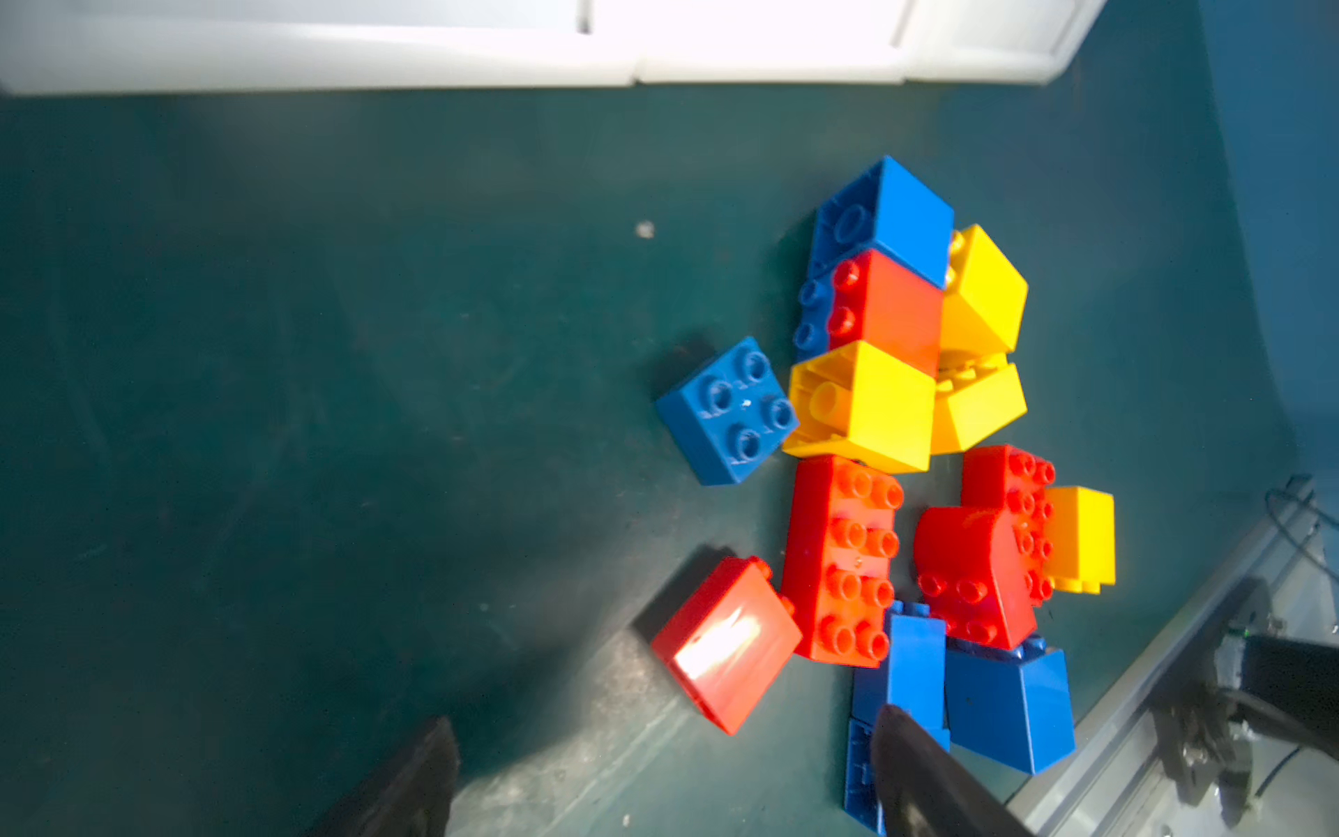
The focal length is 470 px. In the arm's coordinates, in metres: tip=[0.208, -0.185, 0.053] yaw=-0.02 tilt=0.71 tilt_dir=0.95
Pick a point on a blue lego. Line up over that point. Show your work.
Blue lego: at (727, 413)
Where the gripper would land: (586, 647)
Error right in the image ≈ 0.036 m
Error up in the image ≈ 0.063 m
Image right, in the arm's axes = (cos(yaw), sin(yaw)) = (cos(-0.02), sin(-0.02)) = (1.000, -0.020)
Image up, in the arm's axes = (-sin(yaw), cos(yaw)) = (0.020, 1.000)
Move = error right × image right + error up × image up = 0.036 × (1.000, -0.020) + 0.063 × (0.020, 1.000) = (0.037, 0.062) m
Goal = tip + move = (0.208, -0.185) + (0.037, 0.062) = (0.245, -0.123) m
Distance to move = √(0.037² + 0.062²) = 0.072 m
Lined up already (within 0.02 m)? 0.072 ≥ 0.02, so no
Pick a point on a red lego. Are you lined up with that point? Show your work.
Red lego: at (844, 545)
Where the gripper would land: (586, 647)
Error right in the image ≈ 0.082 m
Error up in the image ≈ 0.026 m
Image right, in the arm's axes = (cos(yaw), sin(yaw)) = (cos(-0.02), sin(-0.02)) = (1.000, -0.020)
Image up, in the arm's axes = (-sin(yaw), cos(yaw)) = (0.020, 1.000)
Move = error right × image right + error up × image up = 0.082 × (1.000, -0.020) + 0.026 × (0.020, 1.000) = (0.083, 0.024) m
Goal = tip + move = (0.208, -0.185) + (0.083, 0.024) = (0.291, -0.161) m
Distance to move = √(0.083² + 0.024²) = 0.086 m
Lined up (within 0.02 m)? 0.086 ≥ 0.02, so no
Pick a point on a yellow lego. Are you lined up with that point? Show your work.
Yellow lego: at (862, 399)
Where the gripper would land: (586, 647)
Error right in the image ≈ 0.081 m
Error up in the image ≈ 0.070 m
Image right, in the arm's axes = (cos(yaw), sin(yaw)) = (cos(-0.02), sin(-0.02)) = (1.000, -0.020)
Image up, in the arm's axes = (-sin(yaw), cos(yaw)) = (0.020, 1.000)
Move = error right × image right + error up × image up = 0.081 × (1.000, -0.020) + 0.070 × (0.020, 1.000) = (0.082, 0.068) m
Goal = tip + move = (0.208, -0.185) + (0.082, 0.068) = (0.290, -0.117) m
Distance to move = √(0.082² + 0.068²) = 0.107 m
Lined up (within 0.02 m)? 0.107 ≥ 0.02, so no
